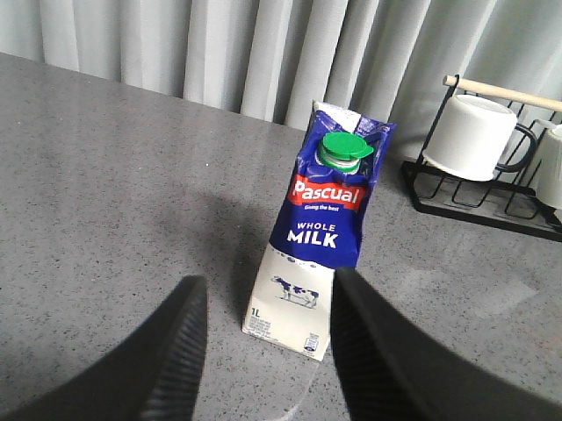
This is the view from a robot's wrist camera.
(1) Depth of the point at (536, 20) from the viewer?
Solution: The point at (536, 20) is at a depth of 603 mm.
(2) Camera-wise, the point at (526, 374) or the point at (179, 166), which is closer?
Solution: When the point at (526, 374) and the point at (179, 166) are compared by distance to the camera, the closer is the point at (526, 374).
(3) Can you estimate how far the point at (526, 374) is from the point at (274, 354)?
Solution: Straight-line distance, the point at (274, 354) to the point at (526, 374): 242 mm.
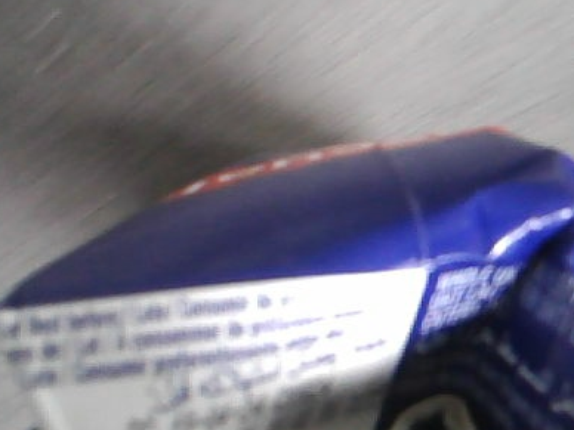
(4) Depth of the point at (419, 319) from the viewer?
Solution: The point at (419, 319) is at a depth of 69 mm.
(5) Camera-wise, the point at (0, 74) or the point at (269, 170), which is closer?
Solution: When the point at (0, 74) and the point at (269, 170) are compared by distance to the camera, the closer is the point at (269, 170).
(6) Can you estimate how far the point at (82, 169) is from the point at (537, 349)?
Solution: Straight-line distance, the point at (537, 349) to the point at (82, 169): 258 mm.
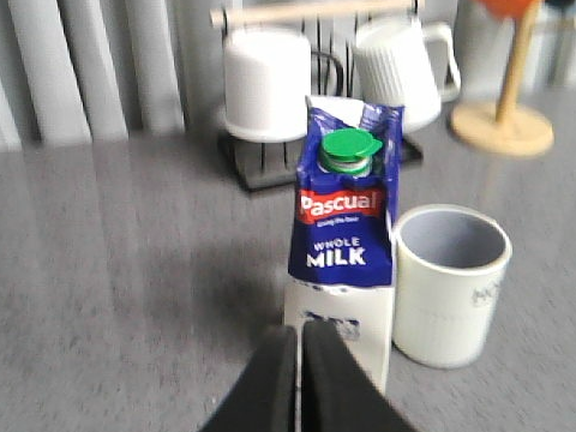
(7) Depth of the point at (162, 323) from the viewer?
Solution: The point at (162, 323) is at a depth of 484 mm.
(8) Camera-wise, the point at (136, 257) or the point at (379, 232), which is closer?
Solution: When the point at (136, 257) and the point at (379, 232) are compared by distance to the camera, the closer is the point at (379, 232).
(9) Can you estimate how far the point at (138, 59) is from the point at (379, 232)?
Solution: Straight-line distance, the point at (379, 232) to the point at (138, 59): 477 mm.
